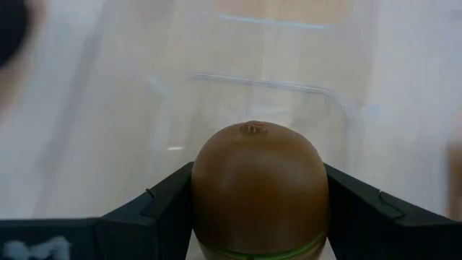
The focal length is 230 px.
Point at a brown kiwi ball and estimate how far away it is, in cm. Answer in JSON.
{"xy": [260, 190], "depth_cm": 6.9}
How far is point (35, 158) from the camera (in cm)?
14.9
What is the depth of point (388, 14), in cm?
16.2
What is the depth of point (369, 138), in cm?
14.4
